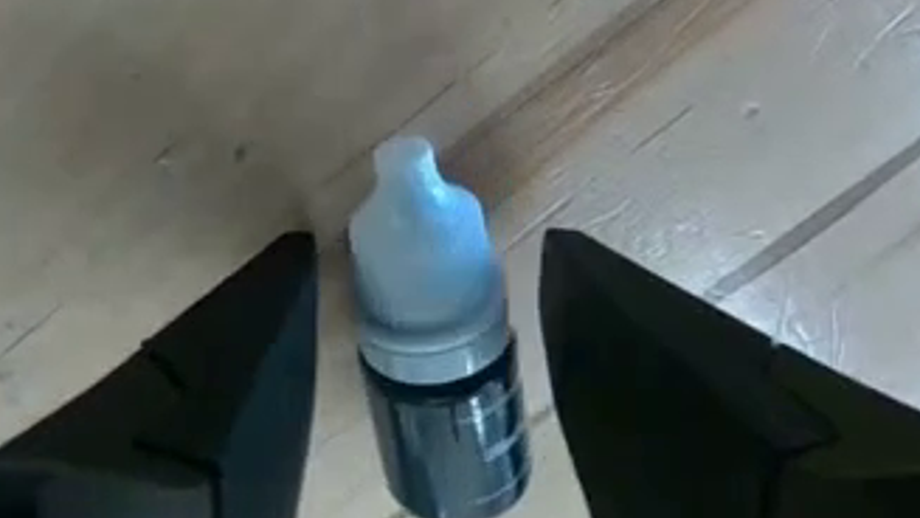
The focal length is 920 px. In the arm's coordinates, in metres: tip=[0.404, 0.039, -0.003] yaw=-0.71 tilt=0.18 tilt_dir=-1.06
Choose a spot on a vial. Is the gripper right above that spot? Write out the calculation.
Vial: pixel (437, 339)
Spot straight below the gripper: (449, 281)
Error right in the image ≈ -0.004 m
Error up in the image ≈ 0.000 m
Image right, in the arm's axes = (cos(yaw), sin(yaw)) = (cos(-0.71), sin(-0.71)) = (0.758, -0.652)
Image up, in the arm's axes = (-sin(yaw), cos(yaw)) = (0.652, 0.758)
Move = error right × image right + error up × image up = -0.004 × (0.758, -0.652) + 0.000 × (0.652, 0.758) = (-0.003, 0.003) m
Goal = tip + move = (0.404, 0.039) + (-0.003, 0.003) = (0.401, 0.042) m
Distance to move = √((-0.003)² + 0.003²) = 0.004 m
Lined up (within 0.02 m)? 0.004 < 0.02, so yes
